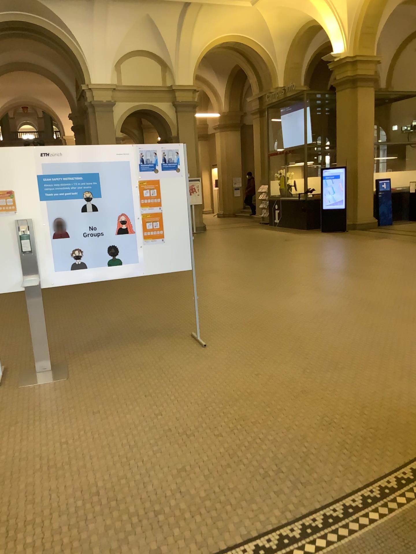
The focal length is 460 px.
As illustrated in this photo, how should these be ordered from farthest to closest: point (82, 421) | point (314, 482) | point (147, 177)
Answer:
point (147, 177), point (82, 421), point (314, 482)

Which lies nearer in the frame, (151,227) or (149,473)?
(149,473)

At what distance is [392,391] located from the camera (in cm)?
326

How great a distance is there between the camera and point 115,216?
4160 mm

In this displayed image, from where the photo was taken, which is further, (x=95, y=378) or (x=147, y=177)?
(x=147, y=177)

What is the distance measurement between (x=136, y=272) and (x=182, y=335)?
0.87m

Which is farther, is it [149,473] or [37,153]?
[37,153]

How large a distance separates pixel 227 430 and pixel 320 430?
0.57 metres

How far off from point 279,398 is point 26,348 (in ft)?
7.95

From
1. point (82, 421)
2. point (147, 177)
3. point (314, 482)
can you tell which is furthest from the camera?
point (147, 177)

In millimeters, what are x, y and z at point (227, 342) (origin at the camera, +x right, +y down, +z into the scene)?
(197, 686, 4445)

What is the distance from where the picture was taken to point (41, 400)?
346 centimetres

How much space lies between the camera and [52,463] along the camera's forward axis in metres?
2.64

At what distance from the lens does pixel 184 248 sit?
443 centimetres

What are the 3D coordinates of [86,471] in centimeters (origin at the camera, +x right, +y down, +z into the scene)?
(-66, 111, 254)

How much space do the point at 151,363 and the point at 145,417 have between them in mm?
965

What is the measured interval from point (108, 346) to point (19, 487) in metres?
2.12

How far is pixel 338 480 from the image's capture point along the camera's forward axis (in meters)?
2.34

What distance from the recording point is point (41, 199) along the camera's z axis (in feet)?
12.8

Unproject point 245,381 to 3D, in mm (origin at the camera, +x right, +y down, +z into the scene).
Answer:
(295, 859, 3596)

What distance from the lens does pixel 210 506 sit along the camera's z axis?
221 cm

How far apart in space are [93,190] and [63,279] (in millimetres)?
821

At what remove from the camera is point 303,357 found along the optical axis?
3.99 meters
